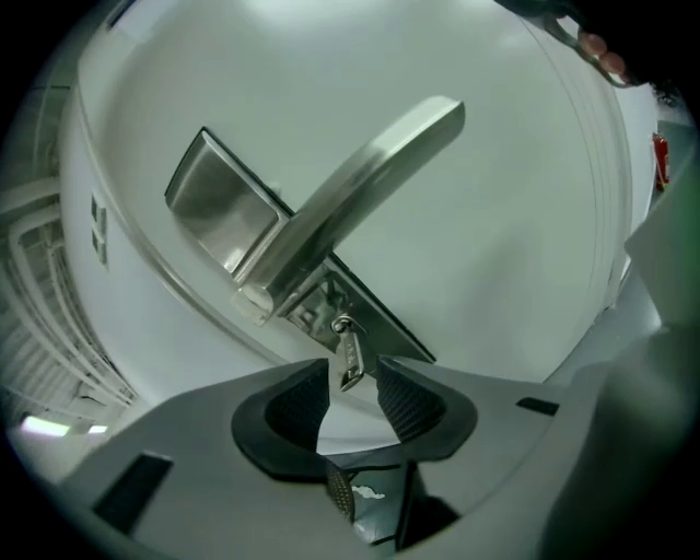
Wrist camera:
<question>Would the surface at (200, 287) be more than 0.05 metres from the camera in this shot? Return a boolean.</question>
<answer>true</answer>
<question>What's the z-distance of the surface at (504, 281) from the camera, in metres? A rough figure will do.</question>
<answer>The surface at (504, 281) sits about 0.15 metres away.</answer>
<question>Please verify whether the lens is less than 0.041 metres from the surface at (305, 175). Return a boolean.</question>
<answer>false</answer>
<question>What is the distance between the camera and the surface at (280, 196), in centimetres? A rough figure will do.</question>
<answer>Around 11 centimetres.</answer>
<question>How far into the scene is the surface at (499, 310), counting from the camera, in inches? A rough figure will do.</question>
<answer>Somewhere near 6 inches.</answer>
